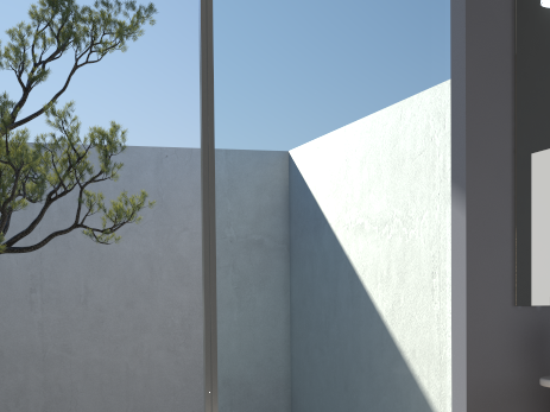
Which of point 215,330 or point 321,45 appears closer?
point 215,330

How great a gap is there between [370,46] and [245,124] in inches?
20.8

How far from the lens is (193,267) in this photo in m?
9.51

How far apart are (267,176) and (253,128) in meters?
0.16

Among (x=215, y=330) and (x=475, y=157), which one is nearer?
(x=215, y=330)

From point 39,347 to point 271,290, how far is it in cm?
587

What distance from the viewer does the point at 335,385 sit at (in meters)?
3.56

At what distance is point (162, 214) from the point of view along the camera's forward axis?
9462 millimetres

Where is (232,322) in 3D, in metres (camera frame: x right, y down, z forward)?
(-0.14, 0.38, 3.46)

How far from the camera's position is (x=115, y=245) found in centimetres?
929

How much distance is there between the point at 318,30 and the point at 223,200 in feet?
2.19

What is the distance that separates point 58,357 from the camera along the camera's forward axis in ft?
29.5

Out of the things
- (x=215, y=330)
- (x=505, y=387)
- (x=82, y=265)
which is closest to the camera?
(x=215, y=330)

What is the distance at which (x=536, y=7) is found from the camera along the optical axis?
3827 mm

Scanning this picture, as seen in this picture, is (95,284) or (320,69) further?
(95,284)

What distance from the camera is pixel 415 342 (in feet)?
12.1

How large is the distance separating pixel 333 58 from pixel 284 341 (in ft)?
3.17

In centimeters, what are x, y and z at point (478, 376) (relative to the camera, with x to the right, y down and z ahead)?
(70, 59, 362)

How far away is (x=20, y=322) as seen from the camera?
8915 mm

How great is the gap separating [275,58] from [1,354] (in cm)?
598

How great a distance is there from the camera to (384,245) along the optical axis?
368 centimetres

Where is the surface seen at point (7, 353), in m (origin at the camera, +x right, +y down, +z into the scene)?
(-2.30, 1.25, 8.85)

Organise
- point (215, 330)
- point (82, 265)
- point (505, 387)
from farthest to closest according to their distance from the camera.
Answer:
1. point (82, 265)
2. point (505, 387)
3. point (215, 330)
